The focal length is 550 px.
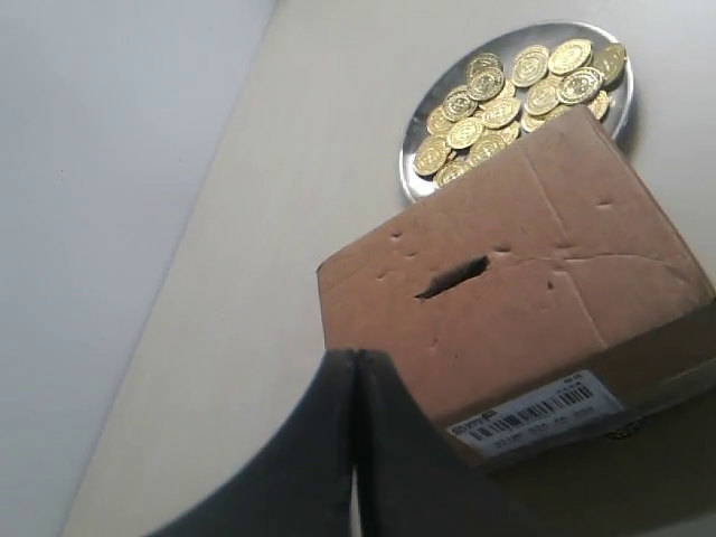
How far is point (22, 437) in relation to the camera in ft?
1.89

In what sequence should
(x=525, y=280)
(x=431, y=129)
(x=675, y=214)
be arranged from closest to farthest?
1. (x=525, y=280)
2. (x=675, y=214)
3. (x=431, y=129)

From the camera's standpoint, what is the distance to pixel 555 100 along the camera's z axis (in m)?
0.43

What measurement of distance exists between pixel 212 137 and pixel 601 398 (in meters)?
0.63

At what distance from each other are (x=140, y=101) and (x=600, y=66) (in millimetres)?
525

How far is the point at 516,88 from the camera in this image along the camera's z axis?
0.47m

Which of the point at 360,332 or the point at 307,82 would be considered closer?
the point at 360,332

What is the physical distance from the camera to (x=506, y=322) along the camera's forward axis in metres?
0.27

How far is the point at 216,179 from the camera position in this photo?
72.9 cm

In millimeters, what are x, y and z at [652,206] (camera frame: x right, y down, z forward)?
(133, -17, 250)

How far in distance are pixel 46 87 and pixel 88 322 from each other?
26.2 cm

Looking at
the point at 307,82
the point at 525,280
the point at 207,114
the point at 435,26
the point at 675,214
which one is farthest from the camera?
the point at 207,114

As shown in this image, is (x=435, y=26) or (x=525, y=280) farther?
(x=435, y=26)

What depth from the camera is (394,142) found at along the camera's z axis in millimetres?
543

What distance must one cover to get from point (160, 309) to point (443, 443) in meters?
0.64

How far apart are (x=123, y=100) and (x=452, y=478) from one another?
0.70m

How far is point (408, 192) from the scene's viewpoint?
0.48 metres

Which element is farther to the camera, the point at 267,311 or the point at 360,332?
the point at 267,311

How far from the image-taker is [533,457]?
0.33 meters

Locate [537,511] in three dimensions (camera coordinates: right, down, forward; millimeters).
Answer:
(104, 154, 319)

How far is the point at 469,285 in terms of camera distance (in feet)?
0.95

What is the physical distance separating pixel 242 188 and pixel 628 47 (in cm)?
43.9

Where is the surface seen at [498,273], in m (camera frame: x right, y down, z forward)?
(0.073, 0.015, 0.283)
